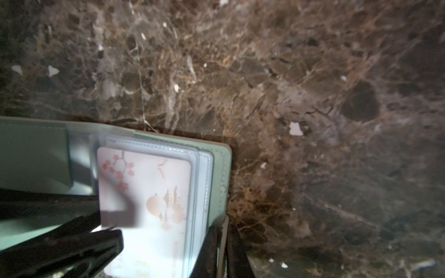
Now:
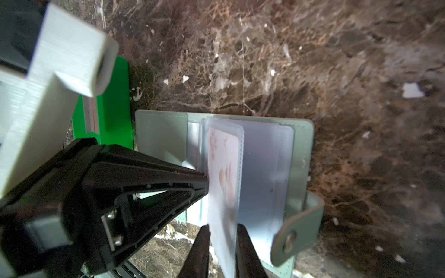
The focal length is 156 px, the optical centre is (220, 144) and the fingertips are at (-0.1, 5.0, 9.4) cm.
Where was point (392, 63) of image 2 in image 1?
[283, 101]
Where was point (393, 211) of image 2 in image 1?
[281, 230]
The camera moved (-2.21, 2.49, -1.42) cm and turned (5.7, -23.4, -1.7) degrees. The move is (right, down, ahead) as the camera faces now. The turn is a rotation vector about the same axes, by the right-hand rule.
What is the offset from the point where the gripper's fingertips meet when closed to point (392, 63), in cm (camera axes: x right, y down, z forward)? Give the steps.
In image 1: (283, 101)
Lens distortion: small
Corrected for the turn = (283, 101) rotated by (-5.7, 23.4, 1.7) degrees = (376, 110)
Shift in y = 110 - 63 = 47 px
Pixels from centre = 110 - 144 = -34 px
Depth = (focal length * move down - pixels from centre * move ahead) / shift = (156 * 2.49 - (-34) * (-1.42)) / 47 = (388.44 - 48.28) / 47 = 340.16 / 47 = 7.2 cm
Right of the camera ~ 8.0 cm
Down from the camera ~ -3.5 cm
Offset = (right, down, depth) - fingertips = (8.0, -3.5, 7.2) - (-0.1, 5.0, 9.4) = (8.1, -8.5, -2.2) cm
Between the fingers? no
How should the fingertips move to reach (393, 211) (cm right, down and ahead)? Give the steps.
In image 1: (281, 230)
Lens distortion: small
Corrected for the turn = (281, 230) rotated by (-5.7, 23.4, 1.7) degrees = (380, 288)
Shift in y = 288 - 211 = 77 px
Pixels from centre = 288 - 144 = 144 px
Depth = (focal length * move down - pixels from centre * move ahead) / shift = (156 * 2.49 - 144 * (-1.42)) / 77 = (388.44 - (-204.48)) / 77 = 592.92 / 77 = 7.7 cm
Right of the camera ~ 8.6 cm
Down from the camera ~ 3.1 cm
Offset = (right, down, depth) - fingertips = (8.6, 3.1, 7.7) - (-0.1, 5.0, 9.4) = (8.7, -1.9, -1.7) cm
Between the fingers? no
